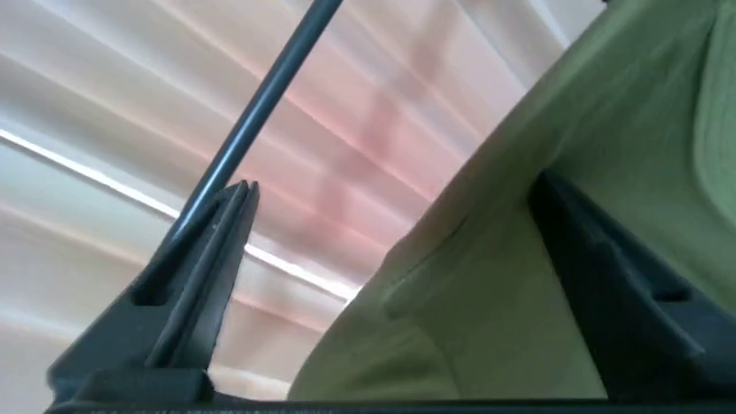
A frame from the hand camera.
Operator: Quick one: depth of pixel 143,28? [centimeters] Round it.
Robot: Somewhere near 49 cm.
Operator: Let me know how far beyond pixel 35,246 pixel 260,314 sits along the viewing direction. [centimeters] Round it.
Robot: 18 cm behind.
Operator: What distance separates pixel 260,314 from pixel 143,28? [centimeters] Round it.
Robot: I get 50 cm.
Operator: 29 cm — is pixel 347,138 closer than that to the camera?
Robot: no
